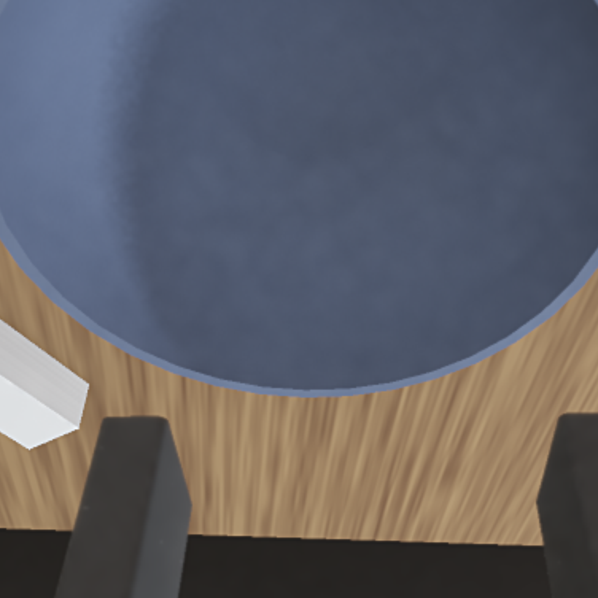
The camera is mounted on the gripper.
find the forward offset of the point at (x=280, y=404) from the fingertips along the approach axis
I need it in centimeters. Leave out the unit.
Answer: 12.2
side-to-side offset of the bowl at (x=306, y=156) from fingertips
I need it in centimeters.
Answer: 1.4 to the left
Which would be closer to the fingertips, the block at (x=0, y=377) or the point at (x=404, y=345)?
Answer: point at (x=404, y=345)
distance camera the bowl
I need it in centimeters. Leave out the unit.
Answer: 20.8
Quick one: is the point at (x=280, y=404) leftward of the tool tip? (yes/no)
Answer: Yes.
